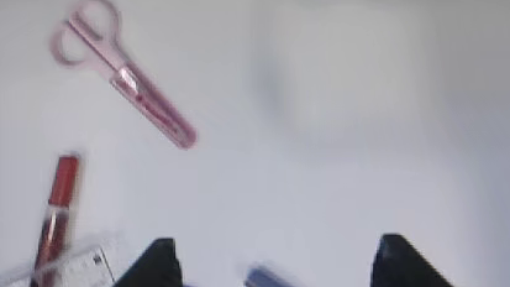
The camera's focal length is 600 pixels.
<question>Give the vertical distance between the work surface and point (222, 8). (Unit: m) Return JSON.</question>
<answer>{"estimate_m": 0.000}</answer>
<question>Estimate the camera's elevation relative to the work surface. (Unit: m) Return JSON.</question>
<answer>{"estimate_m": 0.362}</answer>
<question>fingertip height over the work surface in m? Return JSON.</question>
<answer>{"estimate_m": 0.245}</answer>
